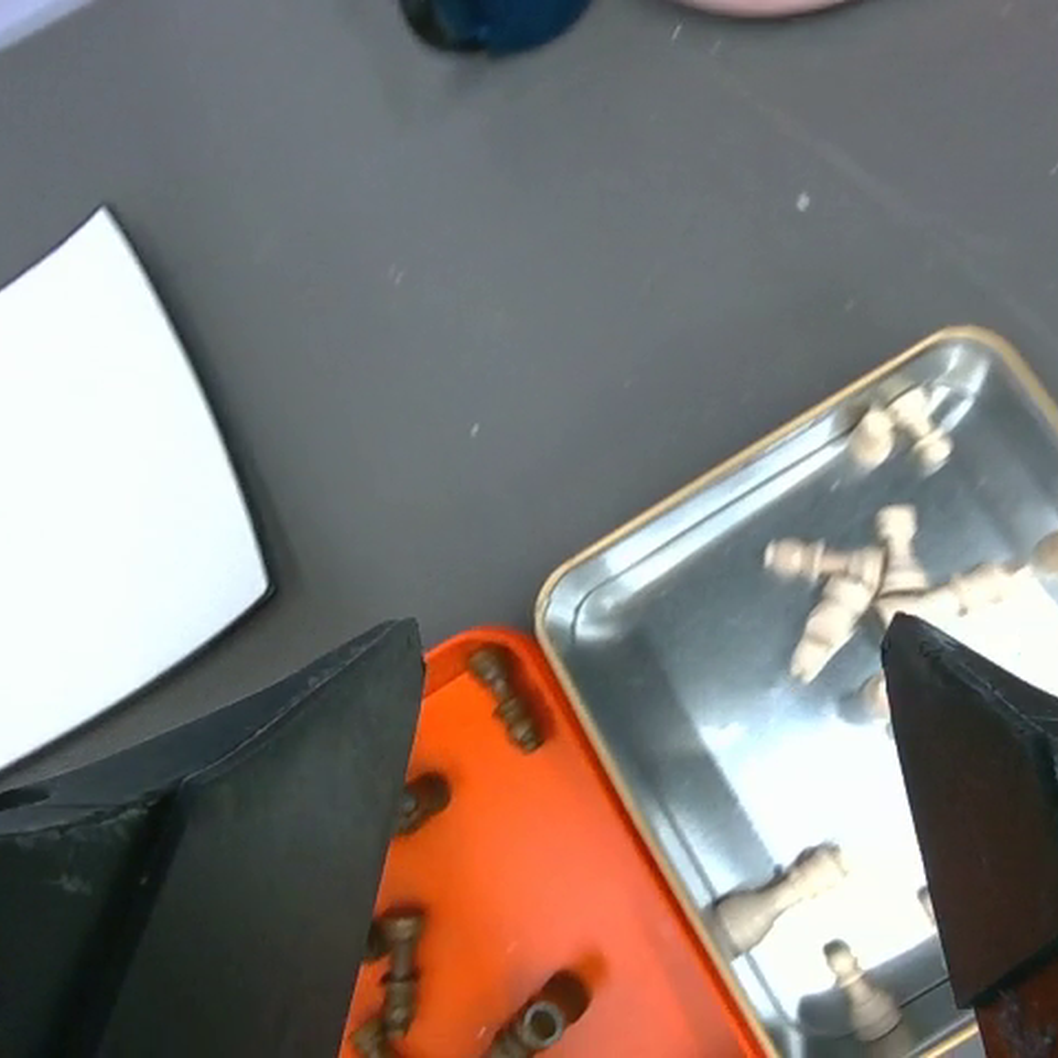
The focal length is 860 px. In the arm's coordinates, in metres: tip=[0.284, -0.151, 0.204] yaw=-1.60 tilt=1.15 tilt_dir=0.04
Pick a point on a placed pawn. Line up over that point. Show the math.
Placed pawn: at (876, 1012)
Where the gripper would land: (728, 710)
Offset right in the picture ≈ 0.046 m
Offset up in the picture ≈ -0.099 m
Picture right, in the arm's axes = (cos(yaw), sin(yaw)) = (cos(-1.60), sin(-1.60)) = (-0.029, -1.000)
Picture up, in the arm's axes = (-sin(yaw), cos(yaw)) = (1.000, -0.029)
Move = offset right × picture right + offset up × picture up = 0.046 × (-0.029, -1.000) + (-0.099) × (1.000, -0.029) = (-0.100, -0.043) m
New position = tip + move = (0.284, -0.151) + (-0.100, -0.043) = (0.184, -0.194) m
Length of the move = √((-0.100)² + (-0.043)²) = 0.109 m
Lined up before moving (within 0.02 m)? 0.109 ≥ 0.02, so no
